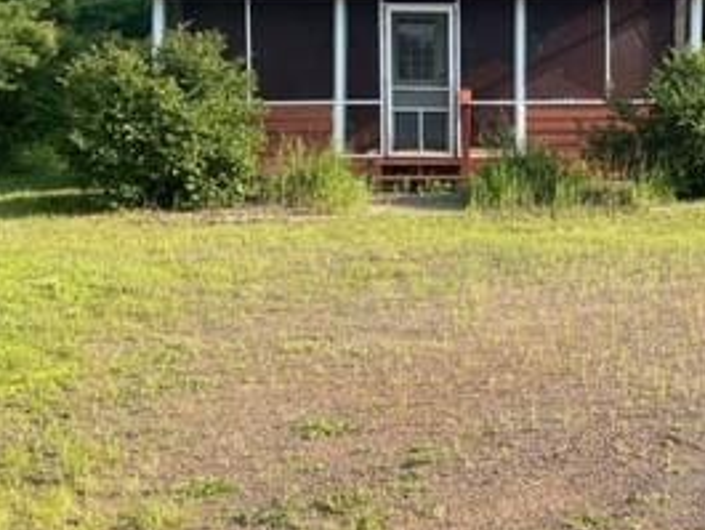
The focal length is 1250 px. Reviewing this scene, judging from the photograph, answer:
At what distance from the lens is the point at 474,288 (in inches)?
338

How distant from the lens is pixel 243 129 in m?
13.3

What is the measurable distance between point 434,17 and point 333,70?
155cm

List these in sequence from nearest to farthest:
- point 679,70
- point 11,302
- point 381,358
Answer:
point 381,358 < point 11,302 < point 679,70

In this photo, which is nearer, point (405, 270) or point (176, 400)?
point (176, 400)

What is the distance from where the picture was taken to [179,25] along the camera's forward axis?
626 inches

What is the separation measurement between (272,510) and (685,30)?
13176mm

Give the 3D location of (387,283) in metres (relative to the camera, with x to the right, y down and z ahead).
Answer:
(0.25, 0.12, 8.88)

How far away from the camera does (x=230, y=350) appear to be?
7.10 meters

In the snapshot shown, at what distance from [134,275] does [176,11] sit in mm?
8798

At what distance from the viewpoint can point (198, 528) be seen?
15.3ft

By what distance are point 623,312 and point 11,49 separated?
603 inches

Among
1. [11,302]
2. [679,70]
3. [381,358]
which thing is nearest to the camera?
[381,358]

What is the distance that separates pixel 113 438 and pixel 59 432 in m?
0.28

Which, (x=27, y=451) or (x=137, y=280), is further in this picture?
(x=137, y=280)

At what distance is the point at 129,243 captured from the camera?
10.8 m

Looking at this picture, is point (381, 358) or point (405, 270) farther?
point (405, 270)

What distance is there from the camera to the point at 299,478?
5083mm

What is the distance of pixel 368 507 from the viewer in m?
4.74

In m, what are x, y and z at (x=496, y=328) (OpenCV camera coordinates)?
(0.85, 0.37, 7.37)

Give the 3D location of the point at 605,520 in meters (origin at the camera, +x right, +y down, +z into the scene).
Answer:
(0.90, 0.90, 4.48)

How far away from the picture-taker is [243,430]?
571 centimetres

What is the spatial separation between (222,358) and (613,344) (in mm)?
2124
